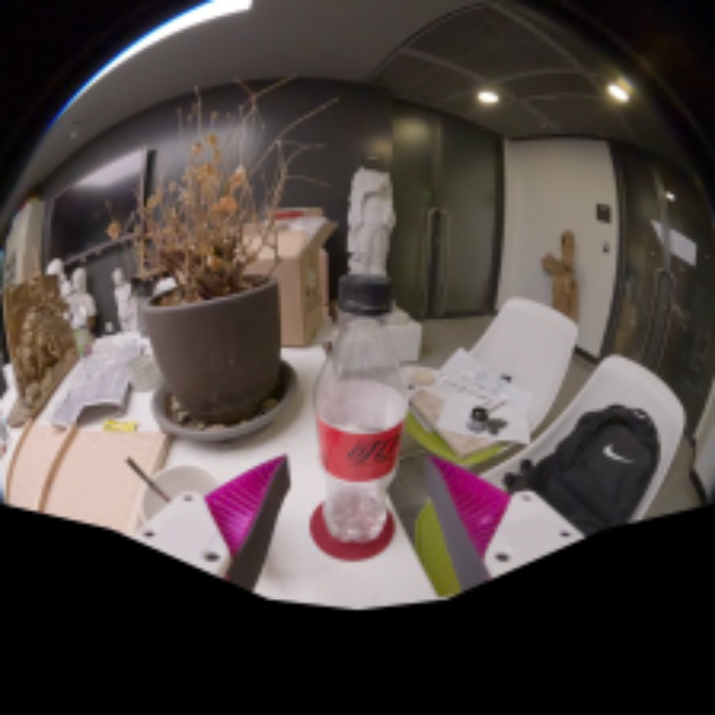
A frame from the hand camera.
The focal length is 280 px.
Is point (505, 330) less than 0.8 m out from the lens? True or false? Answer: False.
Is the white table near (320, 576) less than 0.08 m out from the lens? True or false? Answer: False.
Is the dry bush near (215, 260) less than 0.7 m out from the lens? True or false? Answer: True.
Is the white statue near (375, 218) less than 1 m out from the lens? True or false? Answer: False.
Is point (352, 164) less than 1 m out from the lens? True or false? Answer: False.
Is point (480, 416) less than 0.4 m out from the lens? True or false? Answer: False.
